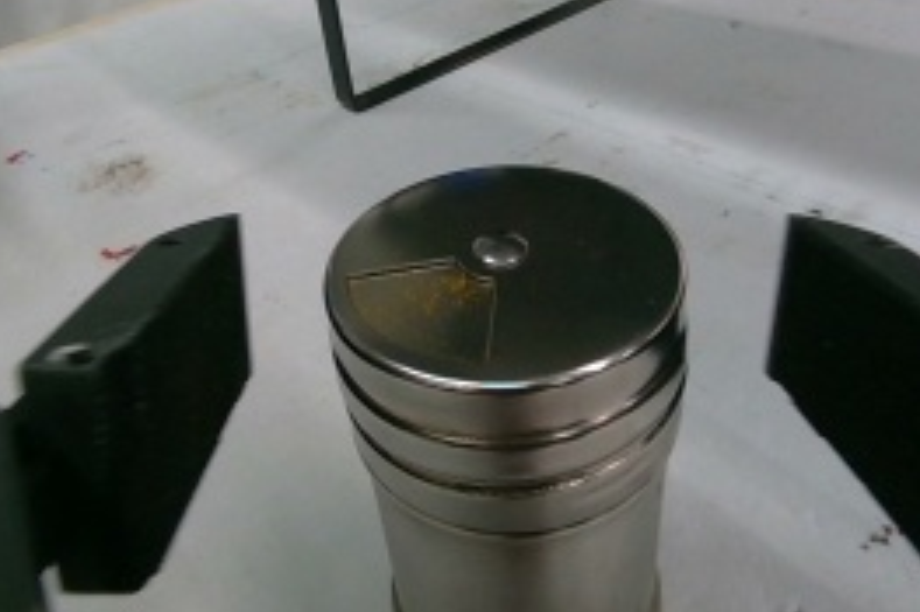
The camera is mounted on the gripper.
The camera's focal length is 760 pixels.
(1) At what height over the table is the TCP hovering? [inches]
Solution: 2.4 inches
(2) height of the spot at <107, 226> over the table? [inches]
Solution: 0.0 inches
